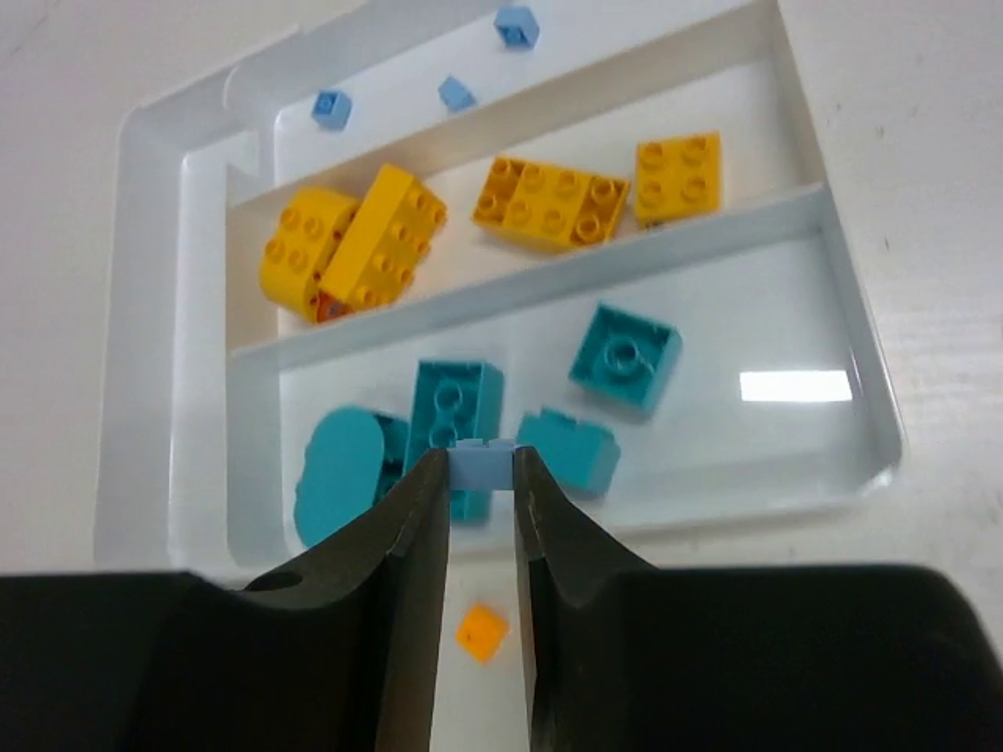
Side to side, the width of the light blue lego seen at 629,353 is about 3.4 centimetres.
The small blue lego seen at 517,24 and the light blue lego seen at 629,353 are 16.7 centimetres apart.
